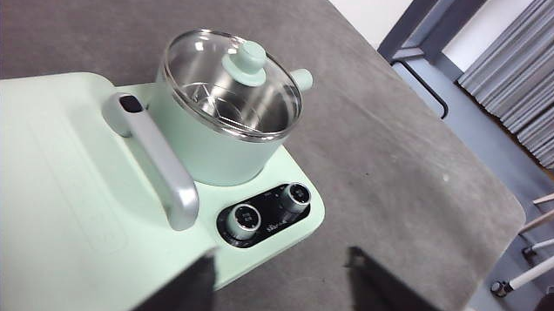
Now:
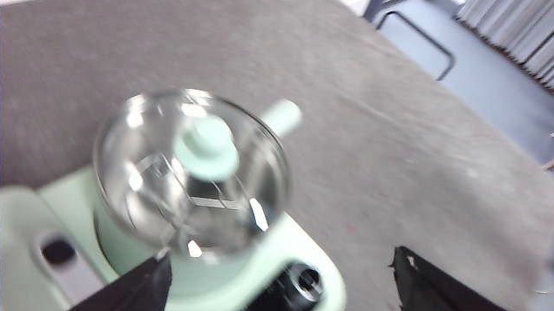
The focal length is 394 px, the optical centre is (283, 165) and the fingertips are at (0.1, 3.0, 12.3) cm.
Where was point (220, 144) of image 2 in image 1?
[260, 59]
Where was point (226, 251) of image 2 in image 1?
[246, 133]
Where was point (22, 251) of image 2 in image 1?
[97, 112]
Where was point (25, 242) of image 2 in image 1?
[100, 106]
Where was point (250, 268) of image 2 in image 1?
[253, 178]
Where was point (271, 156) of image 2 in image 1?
[288, 98]
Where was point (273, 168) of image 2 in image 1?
[287, 106]
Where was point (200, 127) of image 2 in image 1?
[246, 46]
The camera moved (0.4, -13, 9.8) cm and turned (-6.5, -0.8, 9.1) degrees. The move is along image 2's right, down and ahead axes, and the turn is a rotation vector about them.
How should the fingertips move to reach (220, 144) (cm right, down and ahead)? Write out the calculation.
In image 1: (260, 59)
Lens distortion: small
Corrected for the turn = (260, 59) rotated by (6.5, 0.8, -9.1) degrees = (244, 14)
Shift in y = 14 - 144 = -130 px
Pixels from centre = 14 - 165 = -151 px
Depth = (focal length * move down - pixels from centre * move ahead) / shift = (394 * (-13) - (-151) * 9.8) / (-130) = (-5122 - (-1479.8)) / (-130) = -3642.2 / (-130) = 28.0 cm
Right of the camera = (x - centre x) * depth / focal length = (220 - 283) * 28.0 / 394 = -4.5 cm
Down from the camera = (y - centre y) * depth / focal length = (144 - 165) * 28.0 / 394 = -1.5 cm
From the fingertips = (right, down, depth) - fingertips = (-4.5, -1.5, 28.0) - (0.1, 3.0, 12.3) = (-4.6, -4.5, 15.7) cm
If I closed now, would that point be between the fingertips? no
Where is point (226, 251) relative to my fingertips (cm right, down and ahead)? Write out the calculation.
In image 1: (246, 133)
Lens distortion: small
Corrected for the turn = (246, 133) rotated by (6.5, 0.8, -9.1) degrees = (243, 94)
Shift in y = 94 - 251 = -157 px
Pixels from centre = 94 - 165 = -71 px
Depth = (focal length * move down - pixels from centre * move ahead) / shift = (394 * (-13) - (-71) * 9.8) / (-157) = (-5122 - (-695.8)) / (-157) = -4426.2 / (-157) = 28.2 cm
Right of the camera = (x - centre x) * depth / focal length = (226 - 283) * 28.2 / 394 = -4.1 cm
Down from the camera = (y - centre y) * depth / focal length = (251 - 165) * 28.2 / 394 = 6.2 cm
From the fingertips = (right, down, depth) - fingertips = (-4.1, 6.2, 28.2) - (0.1, 3.0, 12.3) = (-4.2, 3.2, 15.9) cm
If I closed now, would that point be between the fingertips? no
